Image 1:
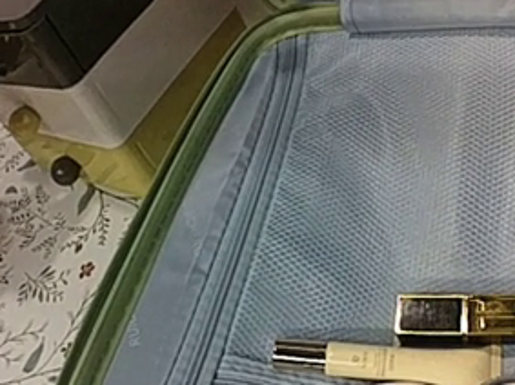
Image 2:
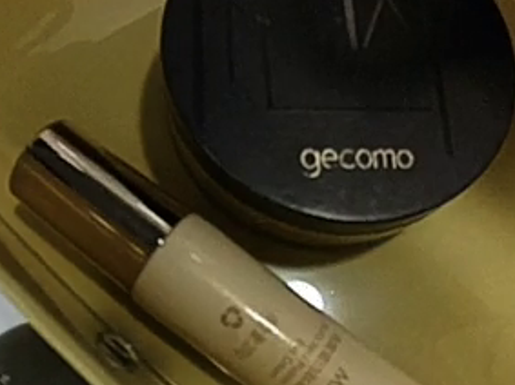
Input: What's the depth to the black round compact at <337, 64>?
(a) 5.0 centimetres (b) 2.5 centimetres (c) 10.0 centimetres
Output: (c)
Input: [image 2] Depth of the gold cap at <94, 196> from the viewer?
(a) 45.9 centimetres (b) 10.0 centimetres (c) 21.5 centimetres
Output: (b)
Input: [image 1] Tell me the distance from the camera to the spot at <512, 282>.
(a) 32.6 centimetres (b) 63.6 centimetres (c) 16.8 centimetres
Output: (a)
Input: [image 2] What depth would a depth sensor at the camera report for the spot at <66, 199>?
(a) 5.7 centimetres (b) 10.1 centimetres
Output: (b)
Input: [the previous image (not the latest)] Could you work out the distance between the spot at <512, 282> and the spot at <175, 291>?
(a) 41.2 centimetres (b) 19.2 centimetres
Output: (b)
